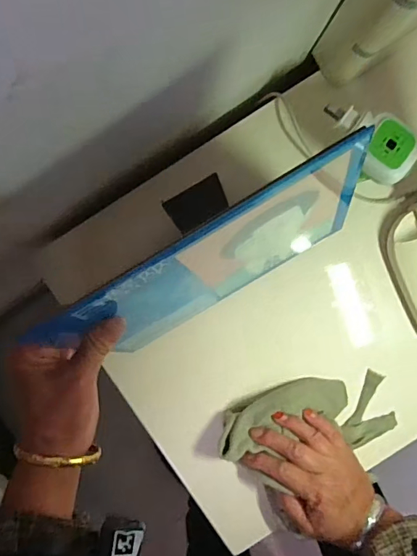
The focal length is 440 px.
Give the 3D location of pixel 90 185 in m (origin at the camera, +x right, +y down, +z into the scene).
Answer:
(-0.110, -0.087, 0.414)

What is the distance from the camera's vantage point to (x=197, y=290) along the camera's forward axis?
36.0 centimetres

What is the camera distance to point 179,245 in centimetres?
27.2

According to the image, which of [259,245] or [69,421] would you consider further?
[259,245]

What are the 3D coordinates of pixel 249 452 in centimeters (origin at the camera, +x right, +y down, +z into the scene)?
(4.3, 18.1, 45.8)

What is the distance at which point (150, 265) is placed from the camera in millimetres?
268

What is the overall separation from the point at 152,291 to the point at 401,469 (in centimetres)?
112.4

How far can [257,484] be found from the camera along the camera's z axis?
1.569 ft

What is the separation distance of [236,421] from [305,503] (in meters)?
0.105

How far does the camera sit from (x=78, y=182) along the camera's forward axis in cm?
40.9

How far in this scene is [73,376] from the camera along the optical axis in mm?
297

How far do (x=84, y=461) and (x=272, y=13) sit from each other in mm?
345

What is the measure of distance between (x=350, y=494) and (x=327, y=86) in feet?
1.374

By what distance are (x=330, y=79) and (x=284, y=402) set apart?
33.7 centimetres

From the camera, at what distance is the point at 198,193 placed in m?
0.425

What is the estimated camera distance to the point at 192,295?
1.208ft

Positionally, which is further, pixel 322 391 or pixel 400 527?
pixel 322 391

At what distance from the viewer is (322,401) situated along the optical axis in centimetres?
46.7

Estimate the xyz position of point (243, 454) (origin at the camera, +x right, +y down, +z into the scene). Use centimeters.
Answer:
(3.7, 18.4, 45.9)

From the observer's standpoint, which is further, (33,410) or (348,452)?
(348,452)

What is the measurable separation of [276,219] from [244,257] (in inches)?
1.96

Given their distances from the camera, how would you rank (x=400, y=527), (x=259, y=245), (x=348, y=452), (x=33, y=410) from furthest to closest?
(x=348, y=452)
(x=400, y=527)
(x=259, y=245)
(x=33, y=410)

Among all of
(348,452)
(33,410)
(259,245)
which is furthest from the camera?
(348,452)
